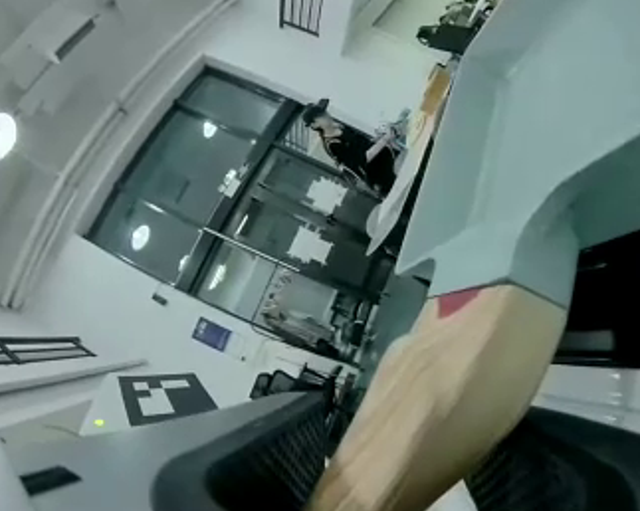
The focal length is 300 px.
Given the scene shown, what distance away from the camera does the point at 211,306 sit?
163.18 inches

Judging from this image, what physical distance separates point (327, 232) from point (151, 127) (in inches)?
143.57

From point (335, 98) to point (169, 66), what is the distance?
10.228 feet

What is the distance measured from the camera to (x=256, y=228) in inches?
184.42

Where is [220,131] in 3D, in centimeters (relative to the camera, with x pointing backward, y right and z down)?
(-506.7, -177.2, -210.4)

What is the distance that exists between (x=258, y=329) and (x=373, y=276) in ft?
5.999

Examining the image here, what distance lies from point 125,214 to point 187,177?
1.177 m

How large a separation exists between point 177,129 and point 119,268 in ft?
8.299

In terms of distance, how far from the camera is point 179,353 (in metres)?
3.936

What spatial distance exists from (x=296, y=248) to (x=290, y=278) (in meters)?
0.468

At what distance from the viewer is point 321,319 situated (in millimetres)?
4182

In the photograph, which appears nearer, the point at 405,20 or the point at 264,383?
the point at 264,383

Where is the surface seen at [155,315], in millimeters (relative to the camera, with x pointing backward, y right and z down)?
(-4053, -2278, 815)

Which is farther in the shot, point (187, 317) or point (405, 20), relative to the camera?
point (405, 20)

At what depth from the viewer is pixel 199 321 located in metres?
4.055

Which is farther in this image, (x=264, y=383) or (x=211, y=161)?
(x=211, y=161)

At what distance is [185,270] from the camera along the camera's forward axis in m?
4.478

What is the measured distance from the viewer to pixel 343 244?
4.641 metres

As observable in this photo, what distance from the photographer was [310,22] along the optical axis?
190.37 inches

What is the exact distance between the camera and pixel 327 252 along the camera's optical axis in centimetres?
460.9

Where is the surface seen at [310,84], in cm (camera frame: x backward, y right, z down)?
(-489.3, -27.8, -297.2)
